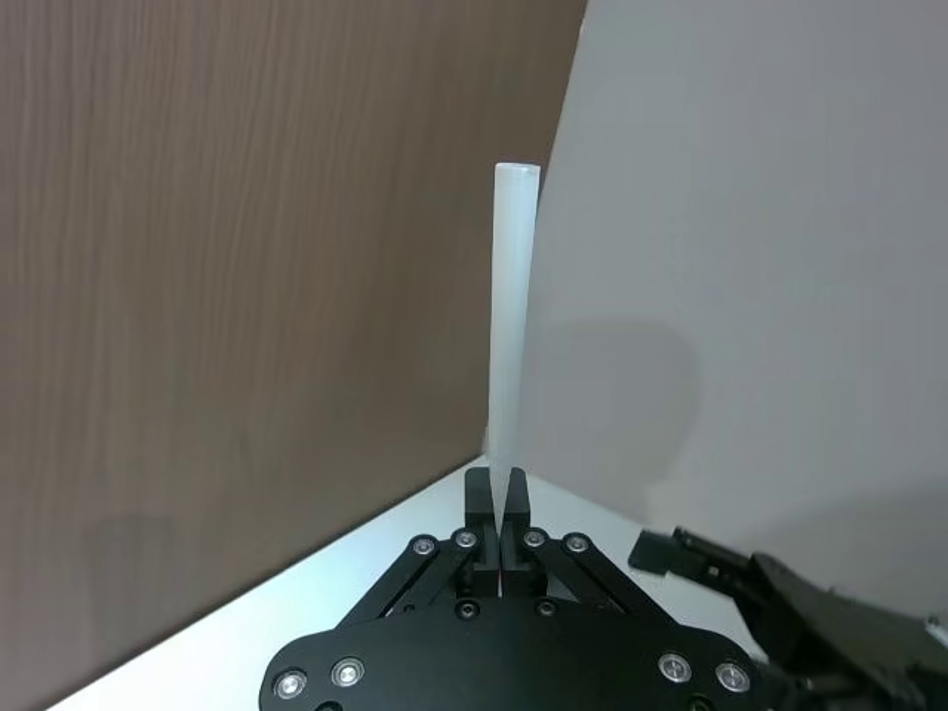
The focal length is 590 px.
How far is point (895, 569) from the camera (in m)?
0.62
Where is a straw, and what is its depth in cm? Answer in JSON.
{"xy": [511, 311], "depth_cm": 14.7}
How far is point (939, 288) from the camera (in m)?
0.55
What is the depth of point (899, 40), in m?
0.53
